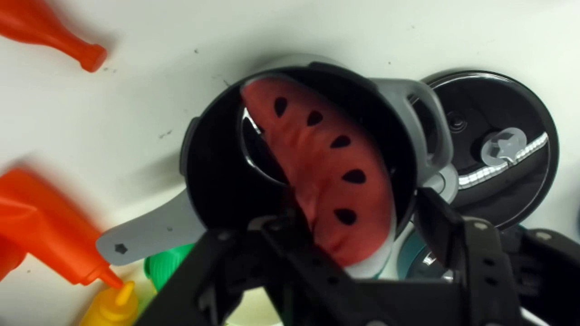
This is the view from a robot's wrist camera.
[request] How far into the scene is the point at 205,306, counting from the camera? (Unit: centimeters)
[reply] 8.8
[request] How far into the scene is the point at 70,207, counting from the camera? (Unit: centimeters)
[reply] 24.4
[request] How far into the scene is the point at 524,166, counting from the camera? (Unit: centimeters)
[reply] 23.2
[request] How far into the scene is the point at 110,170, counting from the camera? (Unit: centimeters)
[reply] 24.2
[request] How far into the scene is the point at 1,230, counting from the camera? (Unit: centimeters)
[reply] 21.7
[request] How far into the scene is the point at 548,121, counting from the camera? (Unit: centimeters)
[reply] 22.6
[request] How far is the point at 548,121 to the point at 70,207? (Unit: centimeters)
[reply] 34.4
